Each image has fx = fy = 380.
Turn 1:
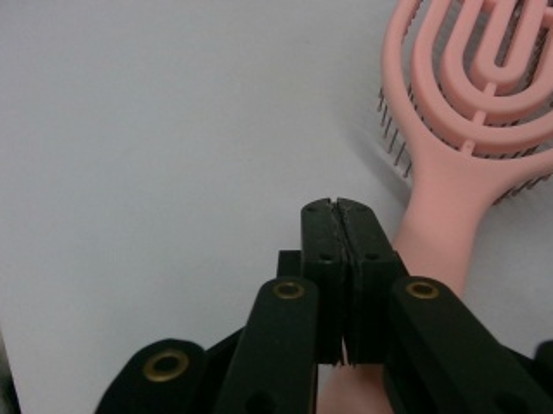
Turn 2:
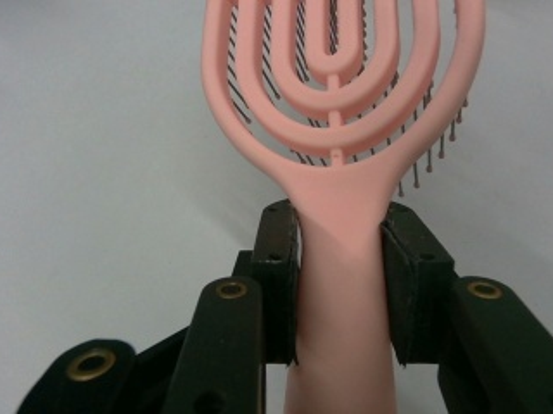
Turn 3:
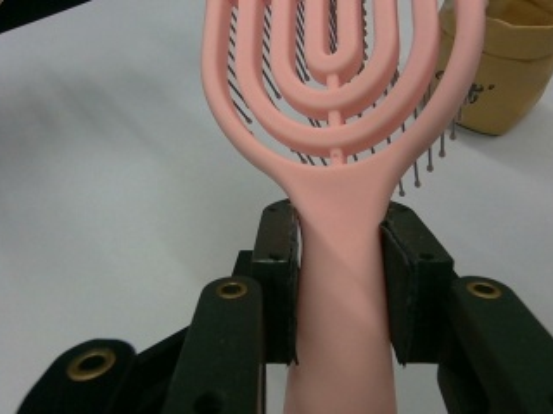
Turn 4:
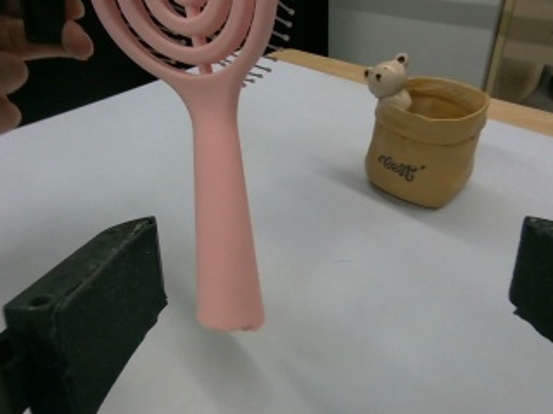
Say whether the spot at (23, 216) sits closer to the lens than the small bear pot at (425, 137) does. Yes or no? no
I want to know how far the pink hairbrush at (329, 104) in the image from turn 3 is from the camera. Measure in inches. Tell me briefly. Close to 3.2 inches.
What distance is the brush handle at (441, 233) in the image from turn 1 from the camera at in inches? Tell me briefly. Looks like 3.2 inches.
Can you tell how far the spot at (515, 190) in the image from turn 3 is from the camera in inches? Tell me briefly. 8.5 inches from the camera.
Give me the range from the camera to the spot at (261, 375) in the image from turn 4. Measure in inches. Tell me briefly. Roughly 7.9 inches from the viewpoint.
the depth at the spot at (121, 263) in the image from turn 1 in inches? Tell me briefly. It's roughly 5.6 inches from the lens.
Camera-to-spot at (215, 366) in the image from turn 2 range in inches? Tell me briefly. It's about 2.0 inches away.
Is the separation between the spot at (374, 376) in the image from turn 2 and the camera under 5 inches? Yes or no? yes
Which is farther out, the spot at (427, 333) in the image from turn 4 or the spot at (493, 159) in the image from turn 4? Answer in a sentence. The spot at (493, 159) in the image from turn 4 is further away.
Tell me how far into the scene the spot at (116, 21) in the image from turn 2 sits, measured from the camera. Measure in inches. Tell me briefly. Roughly 9.5 inches from the viewpoint.
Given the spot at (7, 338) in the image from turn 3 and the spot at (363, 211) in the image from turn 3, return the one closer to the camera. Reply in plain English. Going with the spot at (363, 211) in the image from turn 3.
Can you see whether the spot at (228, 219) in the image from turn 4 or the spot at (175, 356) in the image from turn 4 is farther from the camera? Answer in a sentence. The spot at (175, 356) in the image from turn 4 is farther.
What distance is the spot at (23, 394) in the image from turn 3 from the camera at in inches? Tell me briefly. I'd say 7.3 inches.
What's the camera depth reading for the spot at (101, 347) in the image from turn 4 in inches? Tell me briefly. 2.7 inches from the camera.
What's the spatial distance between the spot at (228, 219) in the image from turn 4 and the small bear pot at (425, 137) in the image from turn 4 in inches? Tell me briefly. approx 6.2 inches
